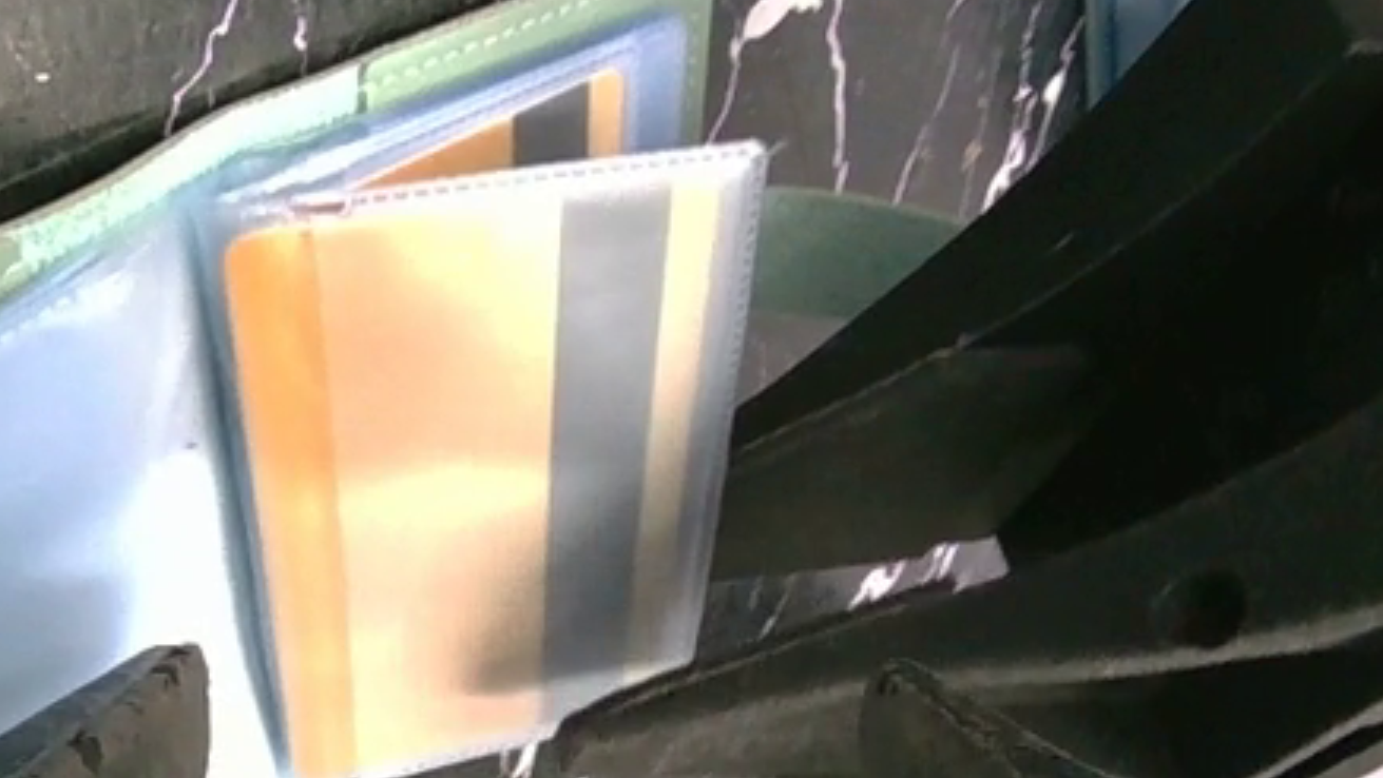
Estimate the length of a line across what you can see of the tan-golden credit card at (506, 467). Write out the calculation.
Real size ≈ 5.8 cm
Edges: (244, 505), (726, 436)
Size in pixels = √((726 - 244)² + (505 - 436)²) = 487 px
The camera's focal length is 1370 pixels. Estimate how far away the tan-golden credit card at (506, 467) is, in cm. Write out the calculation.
Depth = focal length · real size / size in pixels = 1370 · 5.8 / 487 = 16.3 cm
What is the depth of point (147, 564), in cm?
14.9
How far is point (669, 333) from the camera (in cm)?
15.7
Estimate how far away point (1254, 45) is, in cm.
14.6
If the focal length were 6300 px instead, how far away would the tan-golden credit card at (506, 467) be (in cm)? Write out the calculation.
Depth = focal length · real size / size in pixels = 6300 · 5.8 / 487 = 75.0 cm
